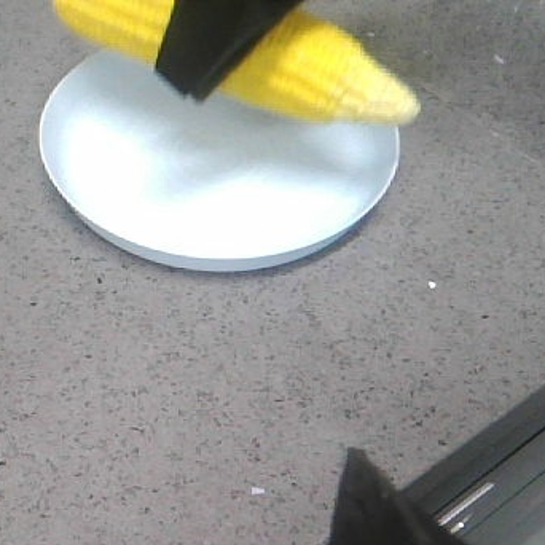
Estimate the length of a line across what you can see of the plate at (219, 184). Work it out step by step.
Real span ≈ 16.8 cm
Opposite edges: (40, 132), (362, 217)
Apparent span = sqrt((362 - 40)^2 + (217 - 132)^2) = 333 px
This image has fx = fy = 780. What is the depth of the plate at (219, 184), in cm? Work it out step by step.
Depth = focal length * real span / apparent span = 780 * 16.8 / 333 = 39.4 cm
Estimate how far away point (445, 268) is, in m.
0.37
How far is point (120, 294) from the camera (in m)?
0.36
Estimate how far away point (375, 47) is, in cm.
48.0
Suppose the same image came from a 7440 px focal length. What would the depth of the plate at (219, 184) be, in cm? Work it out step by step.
Depth = focal length * real span / apparent span = 7440 * 16.8 / 333 = 375.4 cm
